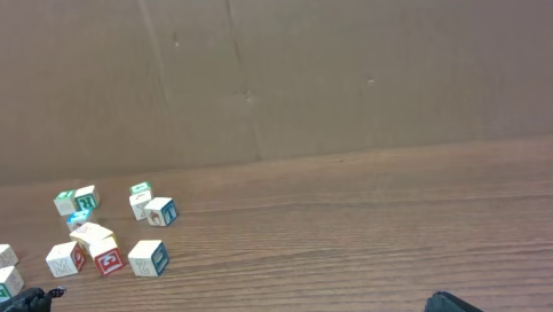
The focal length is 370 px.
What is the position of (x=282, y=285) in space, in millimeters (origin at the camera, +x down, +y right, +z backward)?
(128, 5, -364)

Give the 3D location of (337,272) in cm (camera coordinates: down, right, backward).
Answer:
(11.5, 5.9, -36.9)

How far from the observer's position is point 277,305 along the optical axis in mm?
340

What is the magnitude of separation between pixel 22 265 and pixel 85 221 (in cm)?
9.8

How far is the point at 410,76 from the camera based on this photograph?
0.566 metres

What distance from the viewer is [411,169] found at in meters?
0.535

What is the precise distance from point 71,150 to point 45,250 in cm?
29.2

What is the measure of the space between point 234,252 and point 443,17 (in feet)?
1.374

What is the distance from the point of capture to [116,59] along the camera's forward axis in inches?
24.82

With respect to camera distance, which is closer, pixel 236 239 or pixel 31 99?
pixel 236 239

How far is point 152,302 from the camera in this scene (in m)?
0.369

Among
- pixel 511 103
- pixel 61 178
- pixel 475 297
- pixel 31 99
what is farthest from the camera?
pixel 61 178

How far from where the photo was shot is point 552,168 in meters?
0.477

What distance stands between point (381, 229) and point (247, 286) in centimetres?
16.1

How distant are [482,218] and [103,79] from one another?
2.026 ft

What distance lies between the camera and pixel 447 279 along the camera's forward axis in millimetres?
338

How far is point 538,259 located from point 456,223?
8.0 cm

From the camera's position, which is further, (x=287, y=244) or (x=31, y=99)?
(x=31, y=99)

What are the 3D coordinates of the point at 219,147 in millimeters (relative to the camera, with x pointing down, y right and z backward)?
(-15, -104, -666)

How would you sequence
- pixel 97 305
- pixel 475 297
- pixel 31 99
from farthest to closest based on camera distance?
pixel 31 99 > pixel 97 305 > pixel 475 297

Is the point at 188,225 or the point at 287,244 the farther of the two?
the point at 188,225

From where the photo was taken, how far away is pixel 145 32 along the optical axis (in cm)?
60.0

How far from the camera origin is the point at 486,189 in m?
0.459
